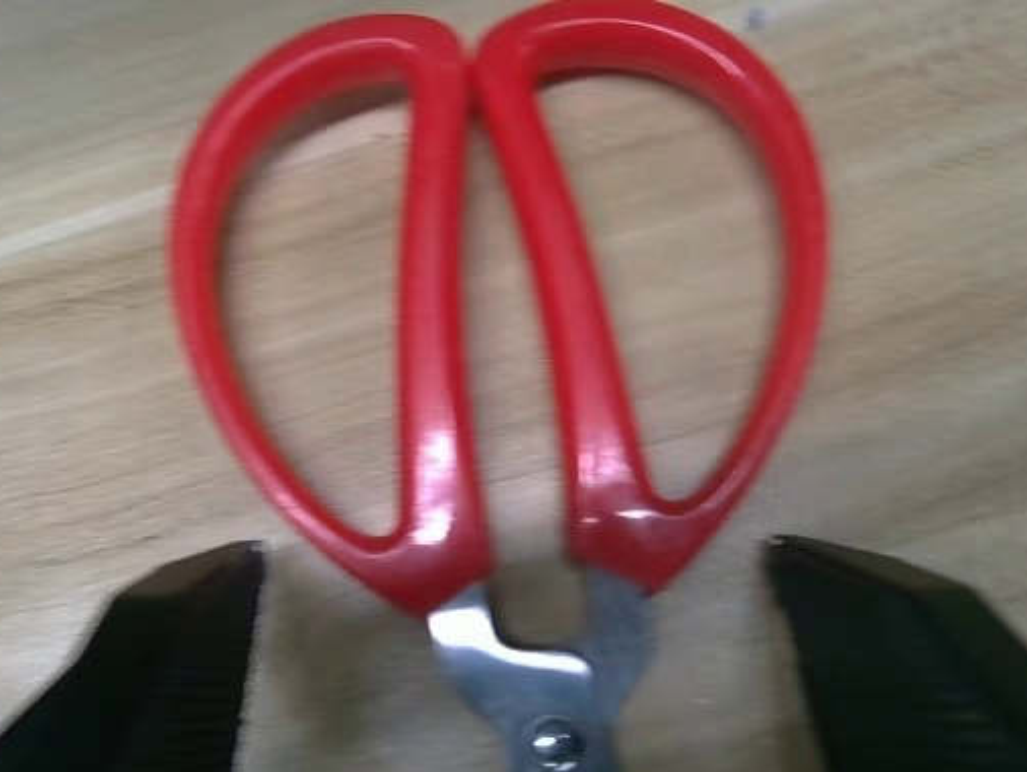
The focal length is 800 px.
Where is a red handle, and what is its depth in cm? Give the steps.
Pixel: (634, 533)
Opposite edges: (542, 308), (824, 251)
Size in the image = sqrt((824 - 542)^2 + (308 - 251)^2) = 288 px
True size ≈ 3.8 cm
Depth = focal length * true size / size in the image = 800 * 3.8 / 288 = 10.6 cm
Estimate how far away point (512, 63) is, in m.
0.110
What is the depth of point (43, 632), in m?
0.116
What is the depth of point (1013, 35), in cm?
11.5
